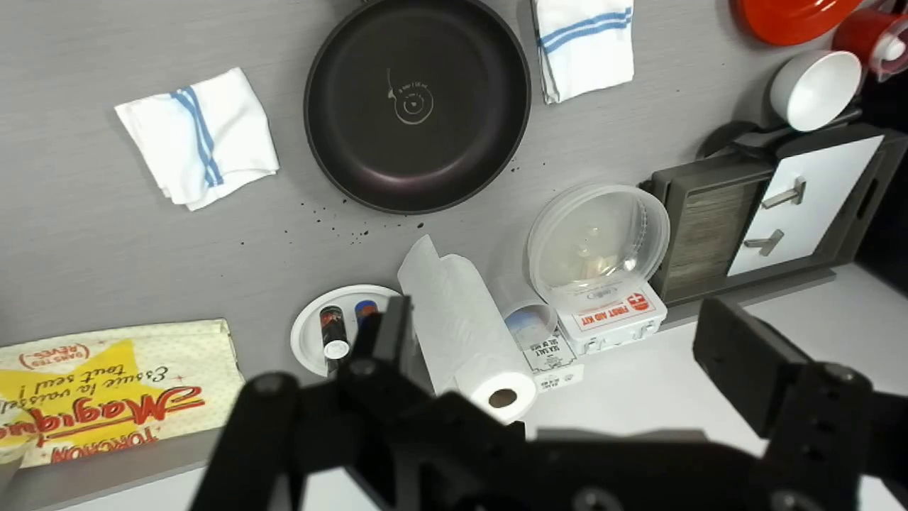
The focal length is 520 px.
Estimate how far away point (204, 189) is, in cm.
69.5
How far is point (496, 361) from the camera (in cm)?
65.2
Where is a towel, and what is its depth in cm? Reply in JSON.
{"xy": [196, 126], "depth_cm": 65.4}
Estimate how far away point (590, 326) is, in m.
0.880
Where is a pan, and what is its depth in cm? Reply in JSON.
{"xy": [417, 103], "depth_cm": 71.2}
